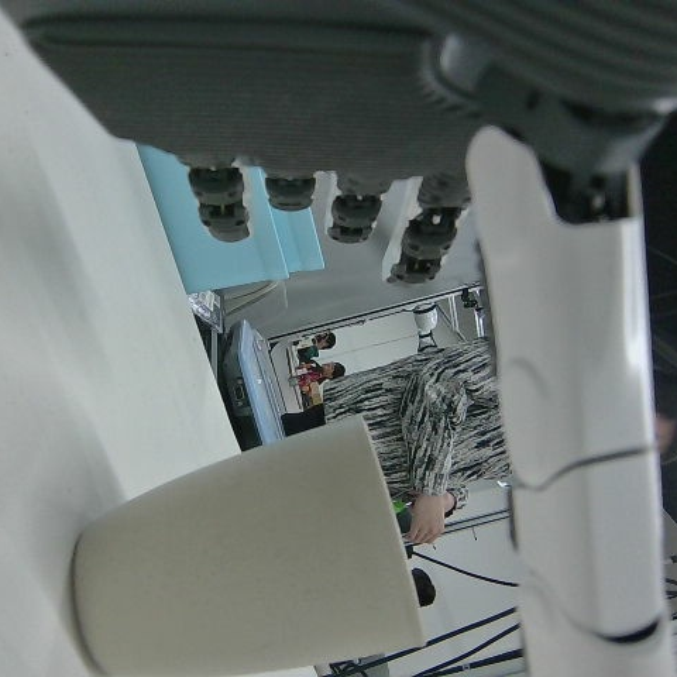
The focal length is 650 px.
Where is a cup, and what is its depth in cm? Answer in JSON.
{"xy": [260, 580], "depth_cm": 18.4}
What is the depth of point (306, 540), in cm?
18.5
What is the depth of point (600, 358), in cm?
7.8
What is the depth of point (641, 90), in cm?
6.0
